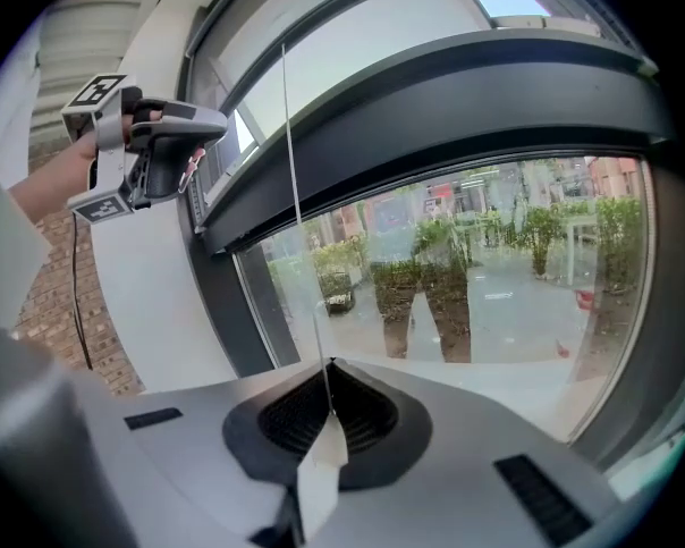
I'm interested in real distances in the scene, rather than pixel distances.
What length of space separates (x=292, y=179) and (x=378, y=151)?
10.5cm

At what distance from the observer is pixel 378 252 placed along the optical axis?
0.284 metres

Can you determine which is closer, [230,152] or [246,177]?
[246,177]

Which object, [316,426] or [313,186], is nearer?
[316,426]

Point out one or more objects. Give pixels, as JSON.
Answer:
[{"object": "thin pull cord", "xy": [290, 152]}]

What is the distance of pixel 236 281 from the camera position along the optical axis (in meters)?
0.453

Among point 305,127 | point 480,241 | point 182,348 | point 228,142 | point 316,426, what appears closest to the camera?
point 316,426

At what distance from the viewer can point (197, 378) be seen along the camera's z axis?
14.05 inches

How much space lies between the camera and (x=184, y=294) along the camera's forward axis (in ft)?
1.167

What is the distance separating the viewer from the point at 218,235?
31.9 cm

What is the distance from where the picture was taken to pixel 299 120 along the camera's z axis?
0.135m

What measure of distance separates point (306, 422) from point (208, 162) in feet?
2.025

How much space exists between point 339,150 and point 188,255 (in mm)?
464

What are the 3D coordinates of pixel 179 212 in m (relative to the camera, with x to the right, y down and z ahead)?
(-0.441, -0.168, 0.341)

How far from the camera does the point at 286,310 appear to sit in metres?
0.462

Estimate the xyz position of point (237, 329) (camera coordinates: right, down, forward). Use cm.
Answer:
(-31.1, 16.6, 44.6)

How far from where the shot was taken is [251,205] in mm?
233

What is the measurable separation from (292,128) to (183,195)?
16.81 inches
